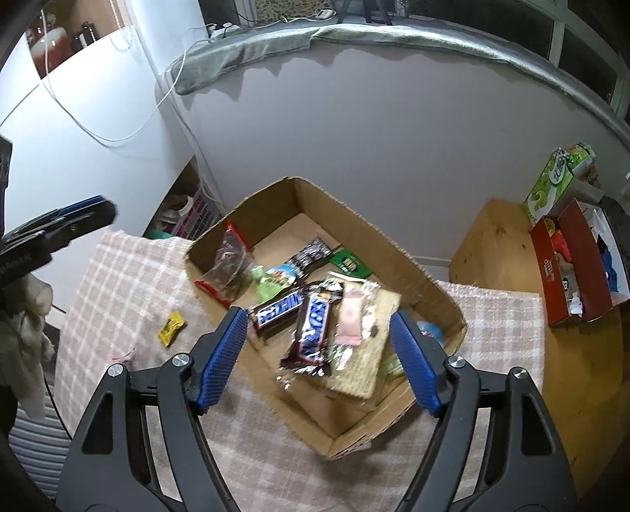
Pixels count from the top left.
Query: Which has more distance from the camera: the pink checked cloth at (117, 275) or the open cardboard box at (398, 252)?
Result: The pink checked cloth
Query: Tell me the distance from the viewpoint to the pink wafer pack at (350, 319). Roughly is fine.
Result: 201 millimetres
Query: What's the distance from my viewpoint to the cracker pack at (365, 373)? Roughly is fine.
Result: 182 millimetres
